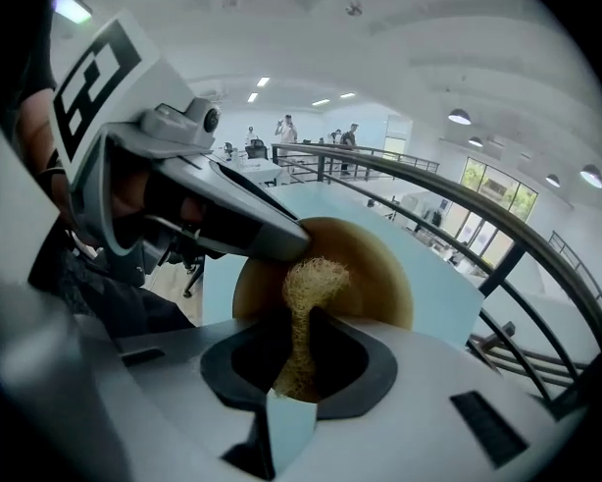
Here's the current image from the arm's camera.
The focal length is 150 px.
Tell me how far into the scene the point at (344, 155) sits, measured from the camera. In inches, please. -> 37.3 inches
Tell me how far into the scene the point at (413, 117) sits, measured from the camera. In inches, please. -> 124.9 inches
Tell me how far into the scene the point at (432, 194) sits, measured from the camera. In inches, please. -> 194.9 inches
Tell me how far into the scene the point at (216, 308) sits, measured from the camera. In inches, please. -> 12.4 inches
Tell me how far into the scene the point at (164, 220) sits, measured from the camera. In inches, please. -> 2.3 inches
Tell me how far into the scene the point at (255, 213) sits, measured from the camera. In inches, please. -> 2.9 inches
